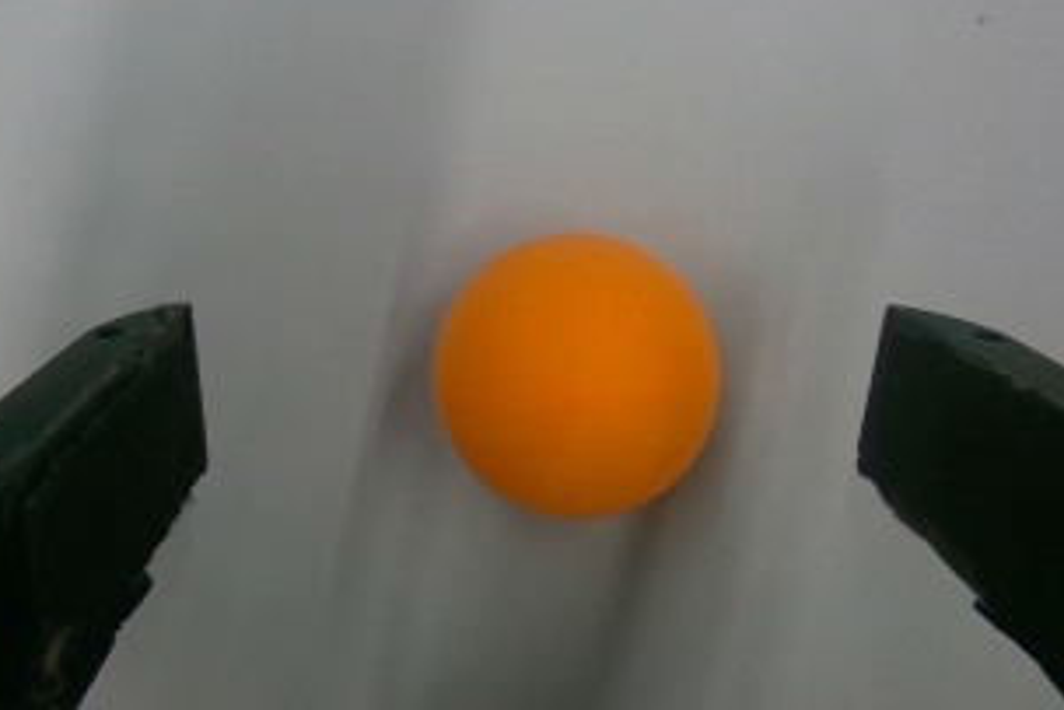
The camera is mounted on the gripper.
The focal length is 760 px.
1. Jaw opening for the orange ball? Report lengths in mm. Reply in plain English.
39 millimetres
